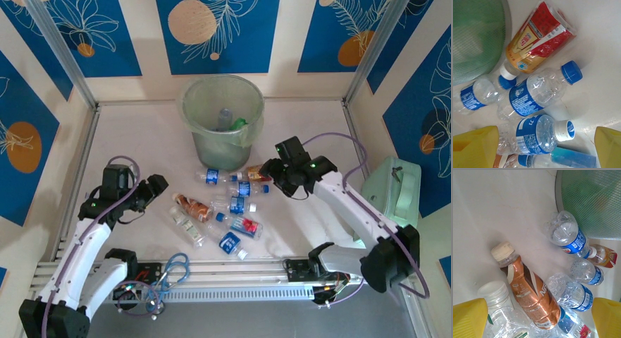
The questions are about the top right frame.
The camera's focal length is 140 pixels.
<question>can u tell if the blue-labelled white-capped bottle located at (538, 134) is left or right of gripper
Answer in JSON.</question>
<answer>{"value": "left"}</answer>
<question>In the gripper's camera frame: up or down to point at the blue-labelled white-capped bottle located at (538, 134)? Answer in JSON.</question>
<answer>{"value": "down"}</answer>
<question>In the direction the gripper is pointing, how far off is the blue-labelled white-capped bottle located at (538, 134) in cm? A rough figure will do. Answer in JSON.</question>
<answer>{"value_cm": 8}</answer>
